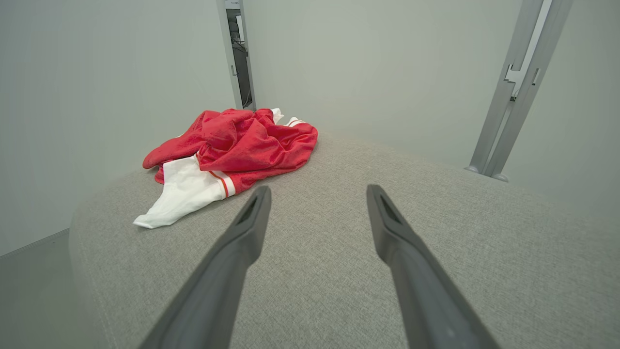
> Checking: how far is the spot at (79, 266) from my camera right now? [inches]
Its depth is about 10.8 in.
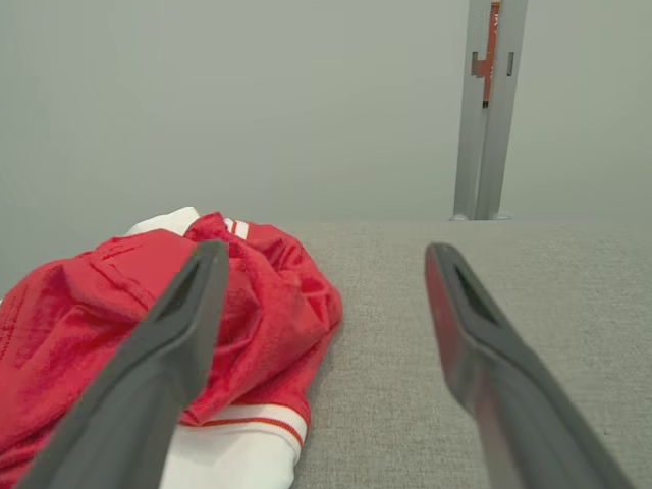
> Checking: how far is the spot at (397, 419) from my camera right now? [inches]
Its depth is about 11.2 in.
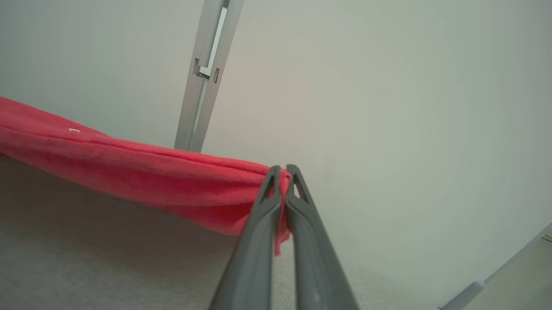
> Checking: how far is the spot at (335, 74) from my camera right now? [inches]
Its depth is about 18.7 in.
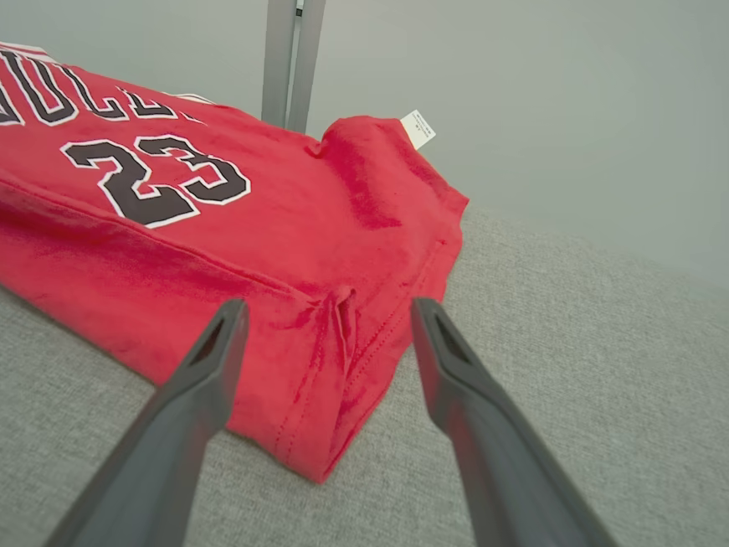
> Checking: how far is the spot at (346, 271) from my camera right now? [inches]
Its depth is about 8.6 in.
